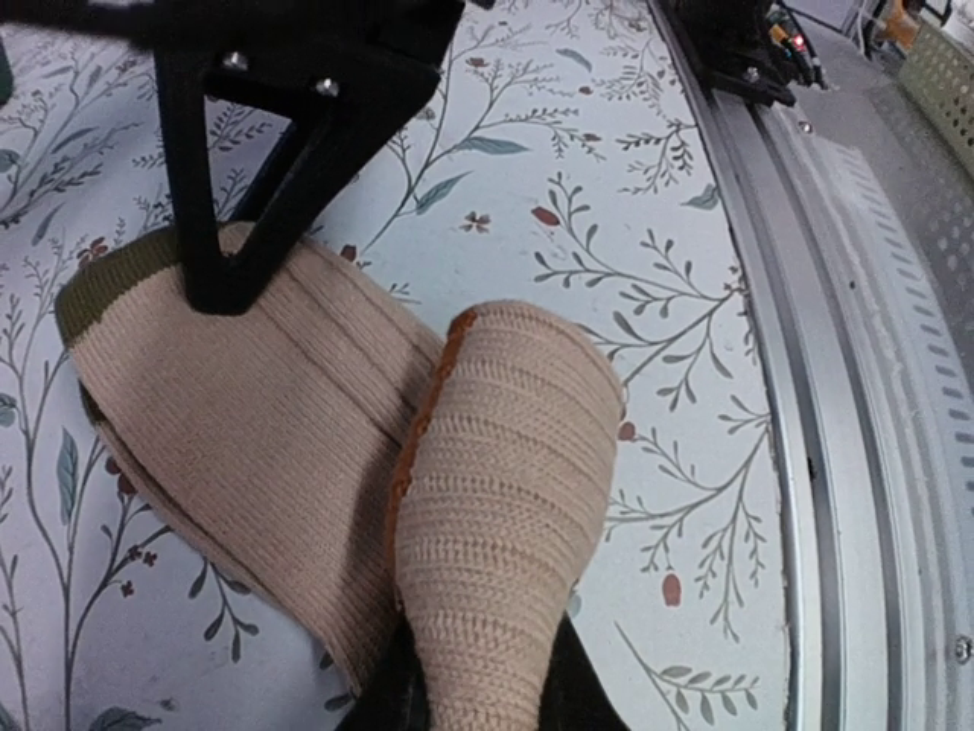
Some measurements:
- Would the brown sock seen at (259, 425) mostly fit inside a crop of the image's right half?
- No
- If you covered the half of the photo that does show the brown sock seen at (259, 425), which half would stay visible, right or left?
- Right
